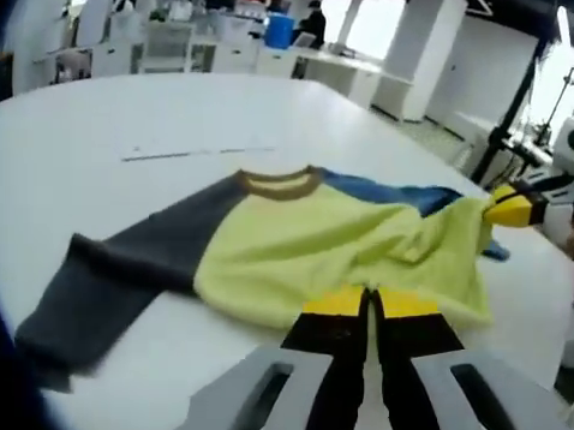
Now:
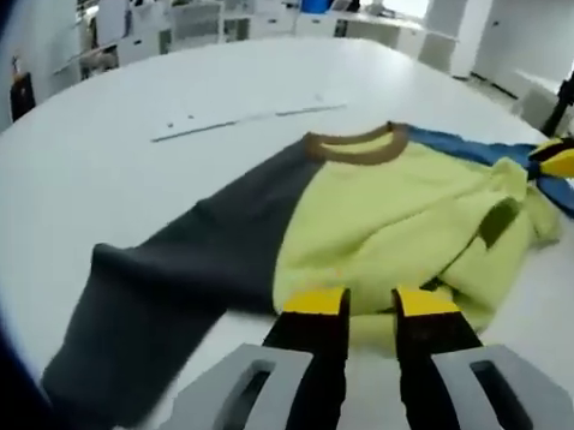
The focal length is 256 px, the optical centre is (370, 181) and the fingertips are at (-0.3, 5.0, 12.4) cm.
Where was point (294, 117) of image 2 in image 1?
[235, 154]
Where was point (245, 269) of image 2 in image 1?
[178, 266]
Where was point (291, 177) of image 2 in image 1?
[221, 202]
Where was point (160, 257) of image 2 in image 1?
[120, 249]
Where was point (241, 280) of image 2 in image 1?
[175, 272]
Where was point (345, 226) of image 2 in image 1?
[257, 245]
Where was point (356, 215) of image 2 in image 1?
[266, 237]
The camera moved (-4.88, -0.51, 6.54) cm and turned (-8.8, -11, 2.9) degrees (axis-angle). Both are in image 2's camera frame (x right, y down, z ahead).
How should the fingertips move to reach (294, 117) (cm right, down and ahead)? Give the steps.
In image 1: (235, 154)
Lens distortion: too large to triangulate
Estimated depth ≈ 32.9 cm
Right of the camera ≈ -10.3 cm
Down from the camera ≈ -8.7 cm
From the fingertips = (right, down, depth) − fingertips = (-10.3, -8.7, 32.9) − (-0.3, 5.0, 12.4) = (-10.0, -13.7, 20.5) cm
Is that point where the fingertips would close? no
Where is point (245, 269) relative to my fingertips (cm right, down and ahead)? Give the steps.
In image 1: (178, 266)
Lens distortion: too large to triangulate
Estimated depth ≈ 14.9 cm
Right of the camera ≈ -8.4 cm
Down from the camera ≈ 5.9 cm
From the fingertips = (right, down, depth) − fingertips = (-8.4, 5.9, 14.9) − (-0.3, 5.0, 12.4) = (-8.1, 0.9, 2.5) cm
Is that point where the fingertips would close? no
